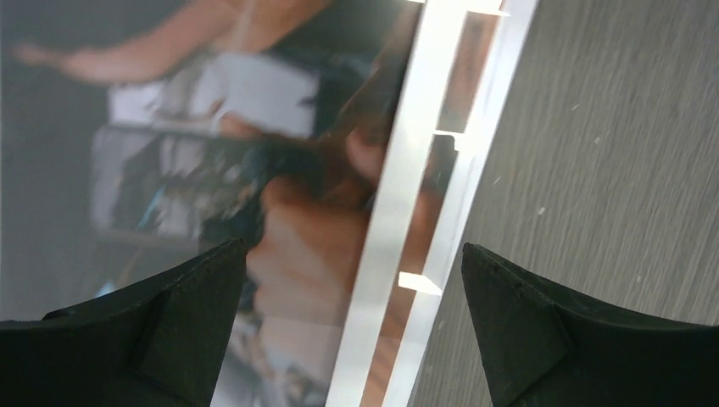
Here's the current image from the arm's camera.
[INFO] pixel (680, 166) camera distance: 210 millimeters
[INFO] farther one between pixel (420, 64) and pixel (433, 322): pixel (433, 322)
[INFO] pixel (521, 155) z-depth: 212 millimeters
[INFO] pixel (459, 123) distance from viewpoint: 207 millimeters
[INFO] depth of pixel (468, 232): 224 millimeters
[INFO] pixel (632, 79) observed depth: 200 millimeters
